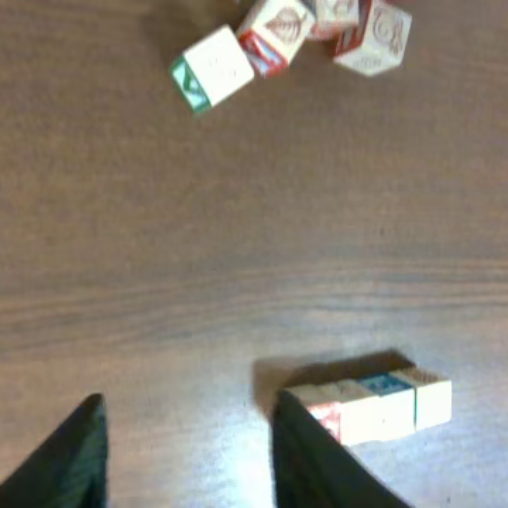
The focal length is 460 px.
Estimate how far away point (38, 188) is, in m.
0.246
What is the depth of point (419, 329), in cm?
34.3
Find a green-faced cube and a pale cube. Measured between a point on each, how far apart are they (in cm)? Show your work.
Green-faced cube: pixel (212, 71), depth ≈ 23.8 cm
Pale cube: pixel (371, 43), depth ≈ 26.5 cm
Difference across the image ≈ 9.8 cm
Depth difference = 26.5 - 23.8 = 2.7 cm
Total distance = √(difference across the image² + depth difference²) = √(9.8² + 2.7²) = 10.2 cm
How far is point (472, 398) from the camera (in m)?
0.368
